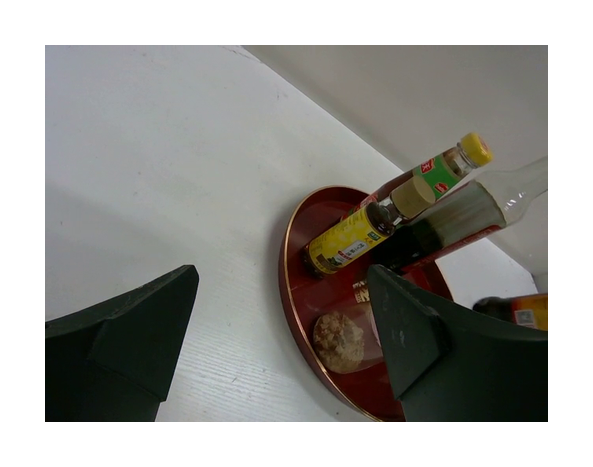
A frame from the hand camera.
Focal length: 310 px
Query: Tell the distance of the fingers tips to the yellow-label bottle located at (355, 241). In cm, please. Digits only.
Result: 16.0
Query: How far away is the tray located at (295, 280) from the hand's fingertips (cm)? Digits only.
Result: 18.3
